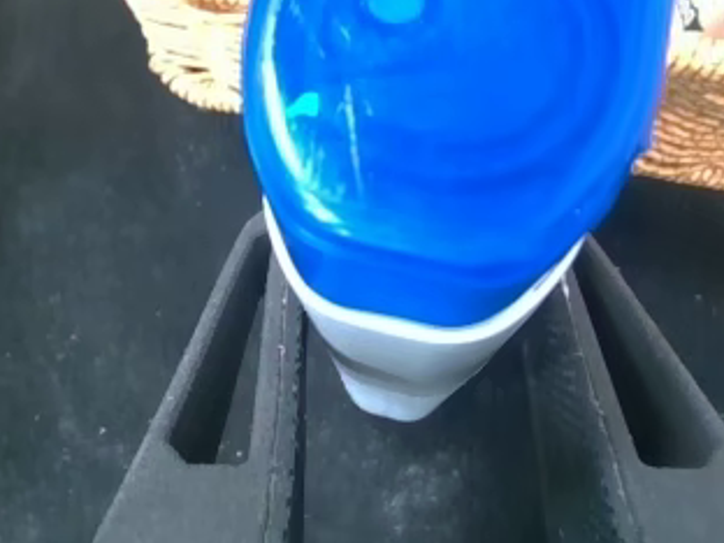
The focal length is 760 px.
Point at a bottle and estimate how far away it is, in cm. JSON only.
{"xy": [453, 93], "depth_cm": 5.6}
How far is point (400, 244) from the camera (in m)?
0.059
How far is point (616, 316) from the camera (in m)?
0.098
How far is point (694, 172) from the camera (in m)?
0.212
